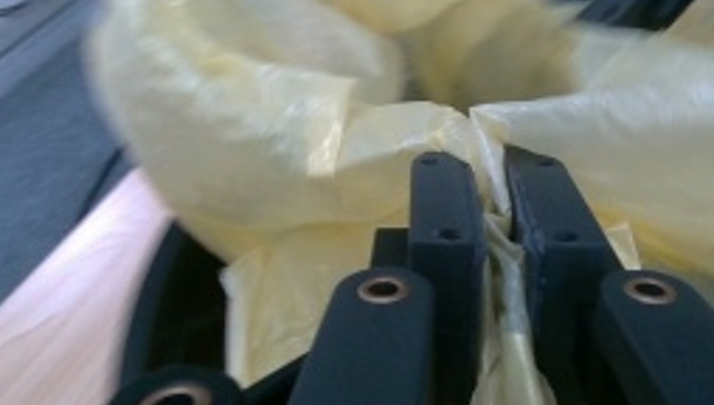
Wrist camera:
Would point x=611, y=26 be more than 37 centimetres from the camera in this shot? No.
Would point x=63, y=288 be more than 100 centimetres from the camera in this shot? No.
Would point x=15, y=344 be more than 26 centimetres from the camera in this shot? Yes.
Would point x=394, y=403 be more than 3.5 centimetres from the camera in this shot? Yes.
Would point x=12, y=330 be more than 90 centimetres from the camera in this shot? No.
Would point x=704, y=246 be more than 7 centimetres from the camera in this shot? Yes.
